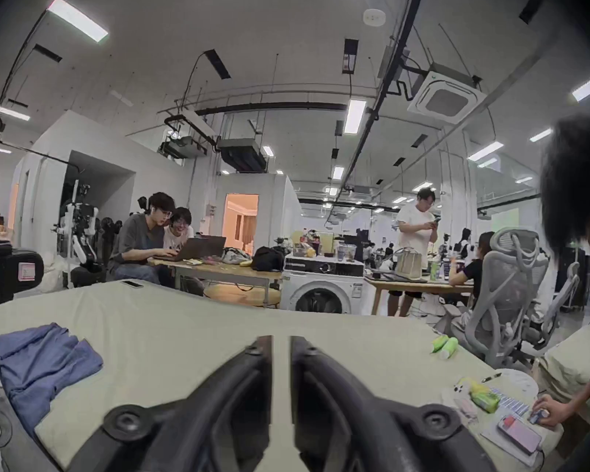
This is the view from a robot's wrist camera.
How much distance separates the camera from the surface at [324, 351]? -> 2.2ft
Along the viewing direction, how far away is the surface at [278, 89]? -> 15.9ft
The surface at [414, 318] and the surface at [210, 335]: distance? -> 3.7ft
Of the surface at [207, 171] and the surface at [353, 106], which lies nearer to the camera? -> the surface at [353, 106]
What's nearer the camera in this picture, the surface at [377, 124] or the surface at [210, 335]? -> the surface at [210, 335]
Can you measure the surface at [377, 124] to the surface at [324, 351]? -> 24.4ft
